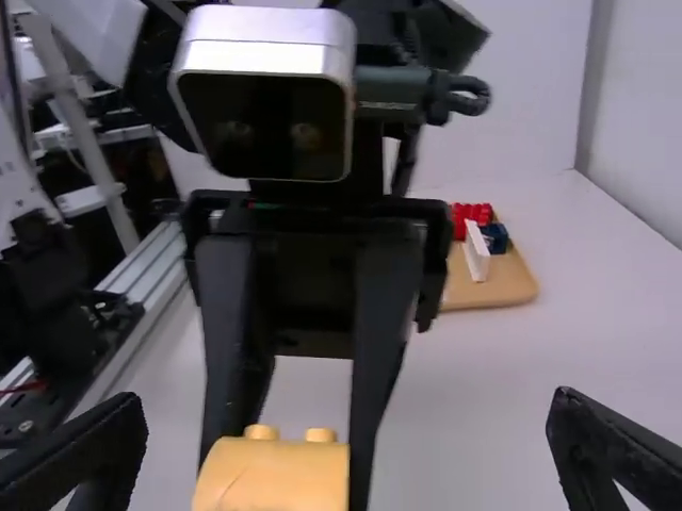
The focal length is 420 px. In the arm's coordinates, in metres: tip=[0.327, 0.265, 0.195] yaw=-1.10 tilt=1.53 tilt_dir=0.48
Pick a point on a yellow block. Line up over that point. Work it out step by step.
Yellow block: at (254, 473)
Going straight down, the gripper lands at: (356, 463)
Gap right in the image ≈ -0.020 m
Gap up in the image ≈ -0.011 m
Image right, in the arm's axes = (cos(yaw), sin(yaw)) = (cos(-1.10), sin(-1.10)) = (0.454, -0.891)
Image up, in the arm's axes = (-sin(yaw), cos(yaw)) = (0.891, 0.454)
Move = gap right · image right + gap up · image up = -0.020 · (0.454, -0.891) + (-0.011) · (0.891, 0.454) = (-0.019, 0.013) m
New position = tip + move = (0.327, 0.265) + (-0.019, 0.013) = (0.308, 0.278) m
Distance to move = √((-0.019)² + 0.013²) = 0.023 m
Lined up before moving (within 0.02 m)? 0.023 ≥ 0.02, so no
